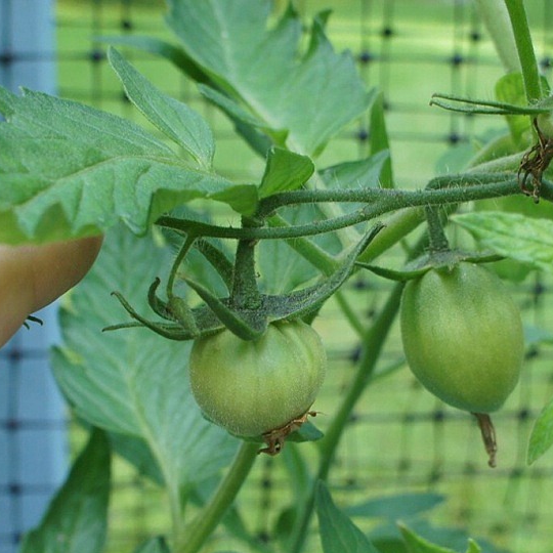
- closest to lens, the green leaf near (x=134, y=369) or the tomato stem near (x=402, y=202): tomato stem
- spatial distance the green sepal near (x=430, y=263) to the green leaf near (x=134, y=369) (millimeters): 129
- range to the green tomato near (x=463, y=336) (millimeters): 283
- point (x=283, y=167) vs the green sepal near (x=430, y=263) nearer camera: point (x=283, y=167)
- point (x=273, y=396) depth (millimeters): 262
